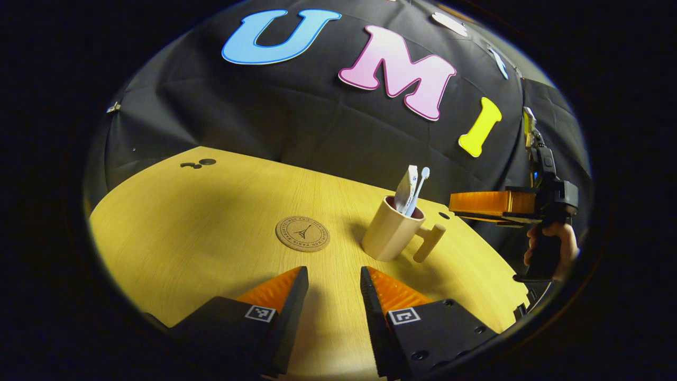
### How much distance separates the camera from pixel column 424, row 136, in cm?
About 48.4 centimeters

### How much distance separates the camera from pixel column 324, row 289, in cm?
About 18.1 centimeters

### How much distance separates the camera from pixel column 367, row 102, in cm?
About 41.0 centimeters

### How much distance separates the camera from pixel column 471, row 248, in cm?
About 36.8 centimeters

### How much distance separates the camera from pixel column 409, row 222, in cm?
About 22.4 centimeters

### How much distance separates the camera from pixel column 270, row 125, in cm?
About 43.7 centimeters

